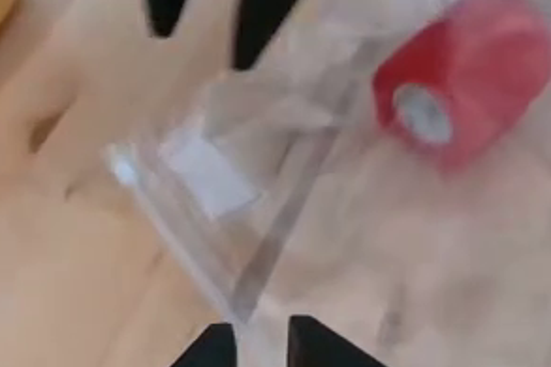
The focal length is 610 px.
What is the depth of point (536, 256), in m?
0.249
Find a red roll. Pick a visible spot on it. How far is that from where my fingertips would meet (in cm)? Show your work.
Where the fingertips would meet: at (258, 353), depth ≈ 11.0 cm
Red roll: at (463, 79), depth ≈ 23.8 cm
Ahead = object depth - fingertip depth = 23.8 - 11.0 = 12.8 cm
Right of the fingertips ≈ 9.3 cm
Down from the fingertips ≈ -8.4 cm
Total distance = sqrt(ahead^2 + right^2 + down^2) = sqrt(12.8^2 + 9.3^2 + (-8.4)^2) = 17.9 cm
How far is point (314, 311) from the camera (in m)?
0.249
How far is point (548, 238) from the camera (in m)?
0.253
